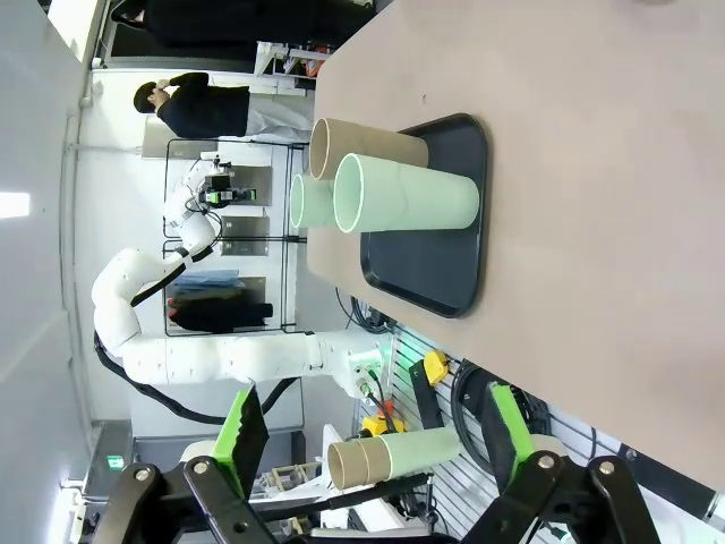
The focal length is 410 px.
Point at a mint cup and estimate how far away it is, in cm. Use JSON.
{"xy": [378, 193], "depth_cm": 40.9}
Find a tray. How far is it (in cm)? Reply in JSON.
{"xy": [432, 269], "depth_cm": 57.2}
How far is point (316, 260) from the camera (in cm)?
107.6
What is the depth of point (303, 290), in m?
4.251
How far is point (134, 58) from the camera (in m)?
3.360
